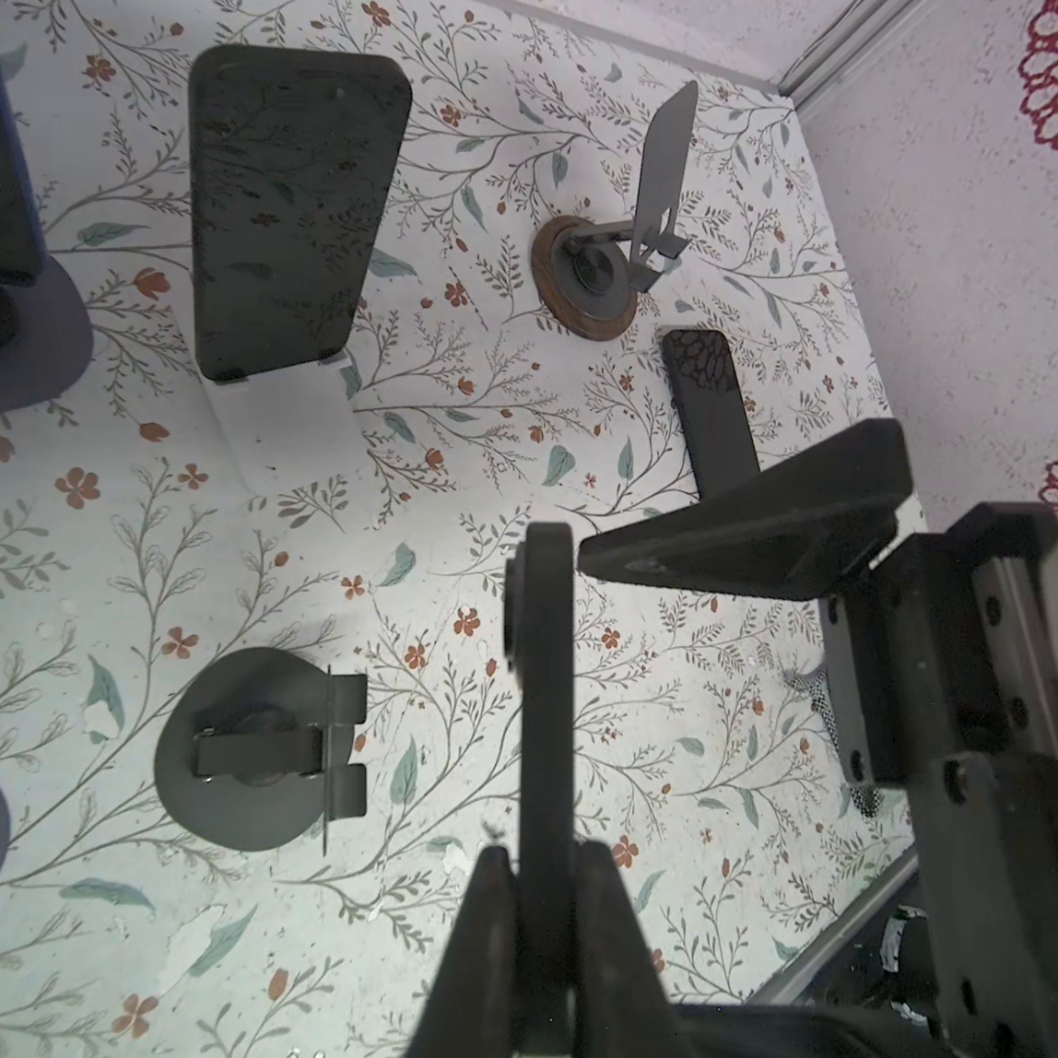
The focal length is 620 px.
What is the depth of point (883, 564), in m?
0.168
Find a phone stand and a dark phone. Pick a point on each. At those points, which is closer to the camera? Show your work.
Phone stand: pixel (593, 282), depth ≈ 45.6 cm
Dark phone: pixel (298, 117), depth ≈ 19.7 cm
Depths: 19.7 < 45.6
Closer: dark phone
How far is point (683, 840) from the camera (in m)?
0.410
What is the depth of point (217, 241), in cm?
22.2
